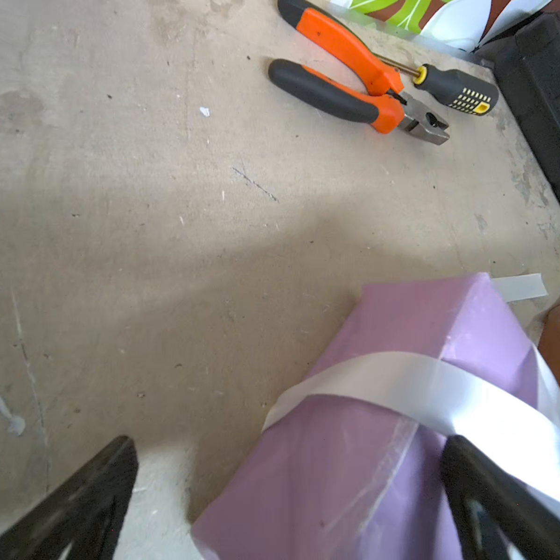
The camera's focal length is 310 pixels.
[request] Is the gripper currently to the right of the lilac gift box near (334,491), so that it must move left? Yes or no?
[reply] no
